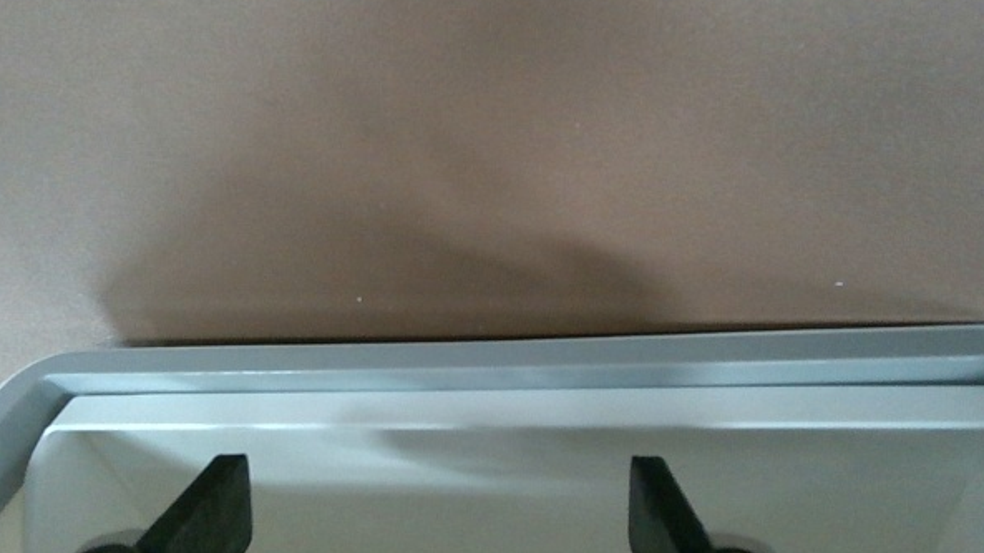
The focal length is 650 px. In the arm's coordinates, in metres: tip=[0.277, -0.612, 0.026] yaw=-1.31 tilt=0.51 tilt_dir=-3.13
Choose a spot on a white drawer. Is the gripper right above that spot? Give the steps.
White drawer: at (493, 361)
Where the gripper would land: (447, 458)
Error right in the image ≈ 0.010 m
Error up in the image ≈ 0.023 m
Image right, in the arm's axes = (cos(yaw), sin(yaw)) = (cos(-1.31), sin(-1.31)) = (0.258, -0.966)
Image up, in the arm's axes = (-sin(yaw), cos(yaw)) = (0.966, 0.258)
Move = error right × image right + error up × image up = 0.010 × (0.258, -0.966) + 0.023 × (0.966, 0.258) = (0.025, -0.004) m
Goal = tip + move = (0.277, -0.612) + (0.025, -0.004) = (0.302, -0.616) m
Length of the move = √(0.025² + (-0.004)²) = 0.025 m
Lined up (within 0.02 m)? 0.025 ≥ 0.02, so no
